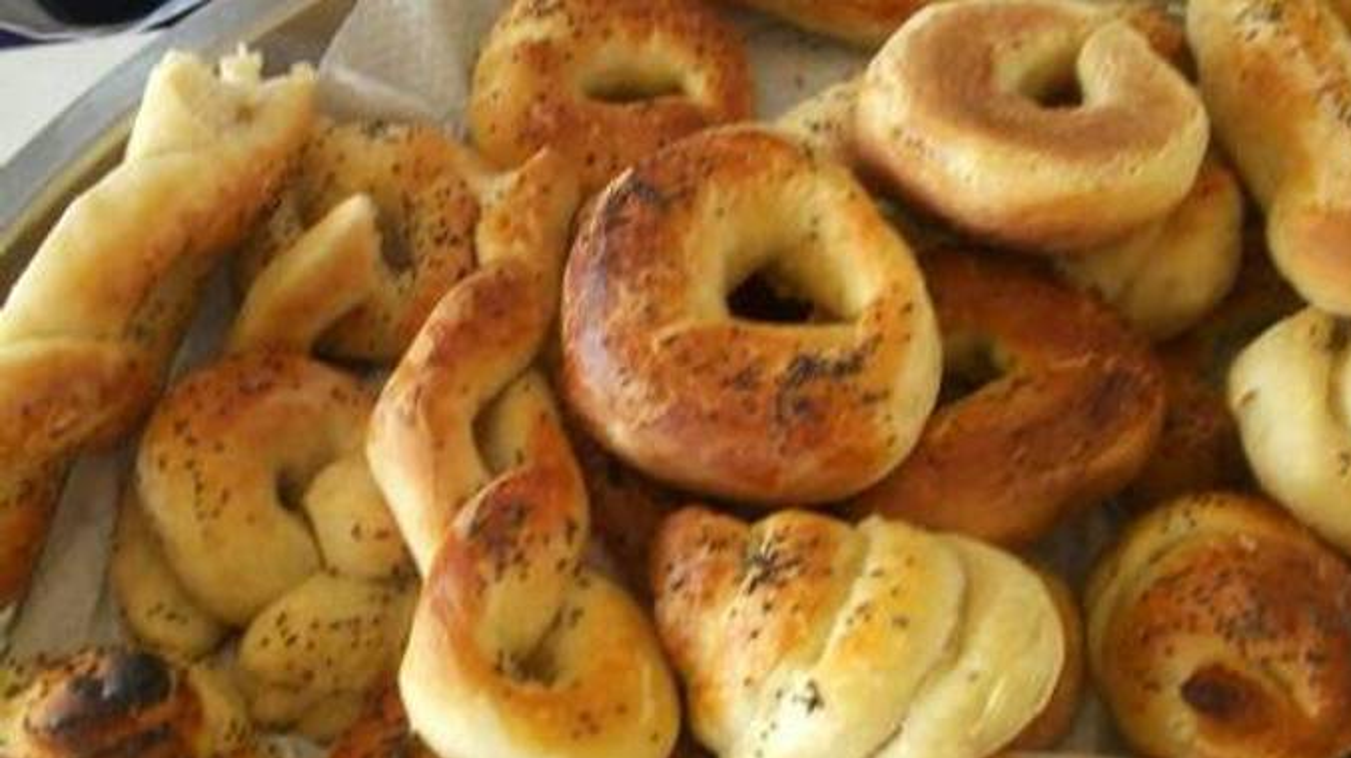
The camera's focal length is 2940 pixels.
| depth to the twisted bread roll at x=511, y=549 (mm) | 592 |
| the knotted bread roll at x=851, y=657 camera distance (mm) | 576 |
